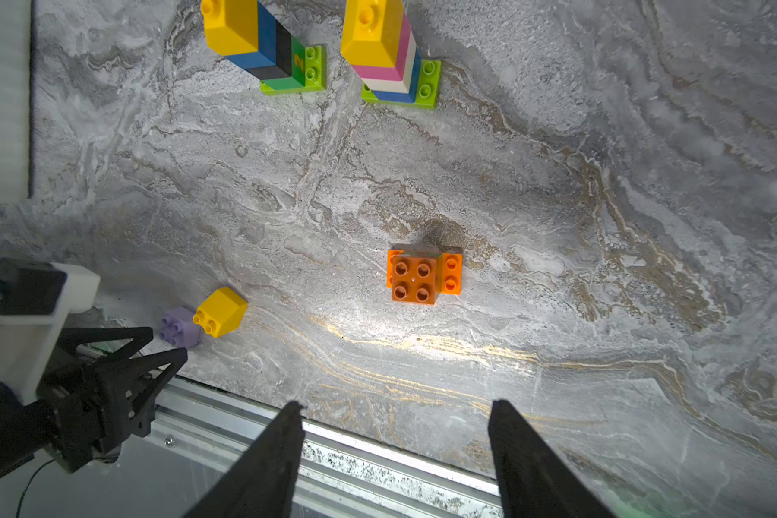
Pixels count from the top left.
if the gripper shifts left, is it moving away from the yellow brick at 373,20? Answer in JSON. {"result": false}
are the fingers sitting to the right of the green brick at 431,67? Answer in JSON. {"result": false}
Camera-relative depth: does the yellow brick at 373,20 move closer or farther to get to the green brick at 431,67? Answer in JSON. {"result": "farther"}
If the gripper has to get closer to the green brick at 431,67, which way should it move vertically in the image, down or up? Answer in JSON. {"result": "up"}
